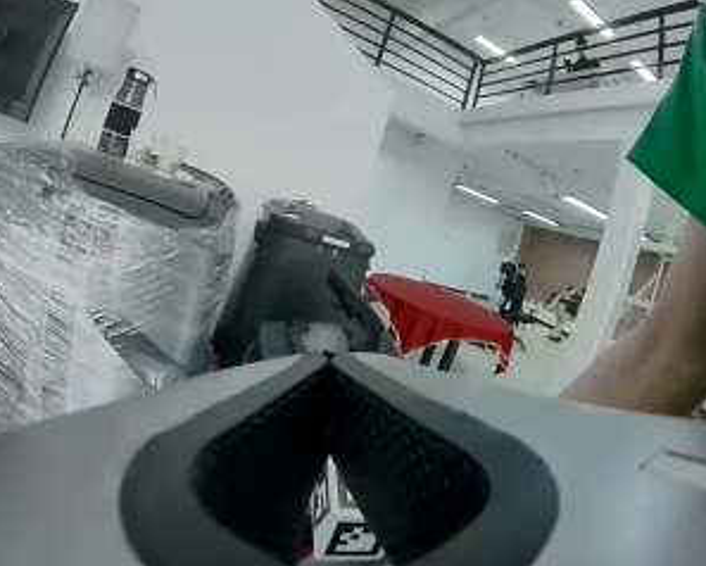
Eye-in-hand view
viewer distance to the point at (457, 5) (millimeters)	5205
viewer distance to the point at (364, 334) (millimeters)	976
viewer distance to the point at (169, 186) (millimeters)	705
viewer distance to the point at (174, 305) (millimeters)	721
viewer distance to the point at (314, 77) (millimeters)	2071
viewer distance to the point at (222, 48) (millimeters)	1788
